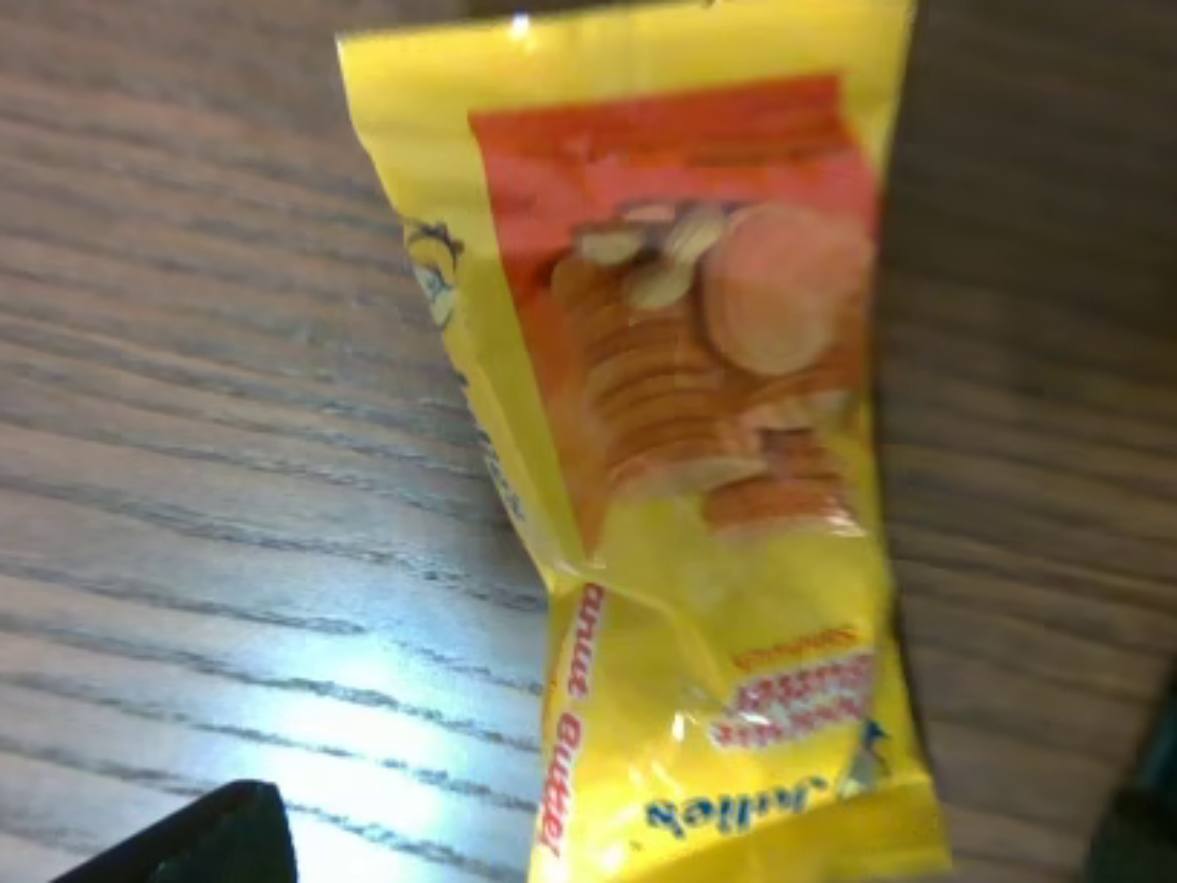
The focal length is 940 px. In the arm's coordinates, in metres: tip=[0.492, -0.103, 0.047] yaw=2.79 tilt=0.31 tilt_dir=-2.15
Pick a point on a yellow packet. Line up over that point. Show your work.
Yellow packet: at (627, 151)
Going straight down, the gripper lands at: (662, 745)
Gap right in the image ≈ -0.005 m
Gap up in the image ≈ 0.071 m
Image right, in the arm's axes = (cos(yaw), sin(yaw)) = (cos(2.79), sin(2.79)) = (-0.939, 0.344)
Image up, in the arm's axes = (-sin(yaw), cos(yaw)) = (-0.344, -0.939)
Move = gap right × image right + gap up × image up = -0.005 × (-0.939, 0.344) + 0.071 × (-0.344, -0.939) = (-0.020, -0.068) m
Goal = tip + move = (0.492, -0.103) + (-0.020, -0.068) = (0.472, -0.171) m
Distance to move = √((-0.020)² + (-0.068)²) = 0.071 m
Lined up to begin with (within 0.02 m)? 0.071 ≥ 0.02, so no
